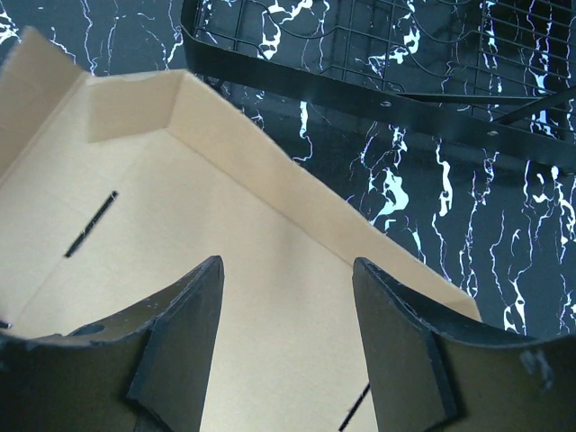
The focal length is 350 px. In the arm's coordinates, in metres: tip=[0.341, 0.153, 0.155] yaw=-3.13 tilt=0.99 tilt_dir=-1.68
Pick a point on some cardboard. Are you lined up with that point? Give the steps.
Cardboard: at (204, 184)
Where the gripper would land, going straight down: (257, 262)
Error right in the image ≈ -0.043 m
Error up in the image ≈ 0.063 m
Image right, in the arm's axes = (cos(yaw), sin(yaw)) = (cos(-3.13), sin(-3.13)) = (-1.000, -0.012)
Image up, in the arm's axes = (-sin(yaw), cos(yaw)) = (0.012, -1.000)
Move = error right * image right + error up * image up = -0.043 * (-1.000, -0.012) + 0.063 * (0.012, -1.000) = (0.044, -0.062) m
Target = tip + move = (0.341, 0.153) + (0.044, -0.062) = (0.385, 0.091) m
Length of the move = sqrt(0.044^2 + (-0.062)^2) = 0.076 m
Lined up (within 0.02 m)? 0.076 >= 0.02, so no
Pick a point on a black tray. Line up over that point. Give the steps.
Black tray: at (489, 51)
Where the gripper would land, going straight down: (257, 262)
Error right in the image ≈ 0.232 m
Error up in the image ≈ 0.209 m
Image right, in the arm's axes = (cos(yaw), sin(yaw)) = (cos(-3.13), sin(-3.13)) = (-1.000, -0.012)
Image up, in the arm's axes = (-sin(yaw), cos(yaw)) = (0.012, -1.000)
Move = error right * image right + error up * image up = 0.232 * (-1.000, -0.012) + 0.209 * (0.012, -1.000) = (-0.229, -0.212) m
Target = tip + move = (0.341, 0.153) + (-0.229, -0.212) = (0.112, -0.059) m
Length of the move = sqrt((-0.229)^2 + (-0.212)^2) = 0.312 m
Lined up before the move (within 0.02 m)? 0.312 >= 0.02, so no
